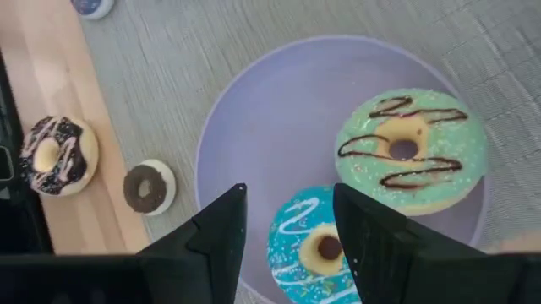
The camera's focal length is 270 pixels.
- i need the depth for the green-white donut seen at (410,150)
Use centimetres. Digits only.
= 17.4
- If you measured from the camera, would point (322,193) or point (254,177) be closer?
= point (322,193)
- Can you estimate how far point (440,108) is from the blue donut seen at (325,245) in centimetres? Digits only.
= 10.9
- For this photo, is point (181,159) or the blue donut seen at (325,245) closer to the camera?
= blue donut seen at (325,245)
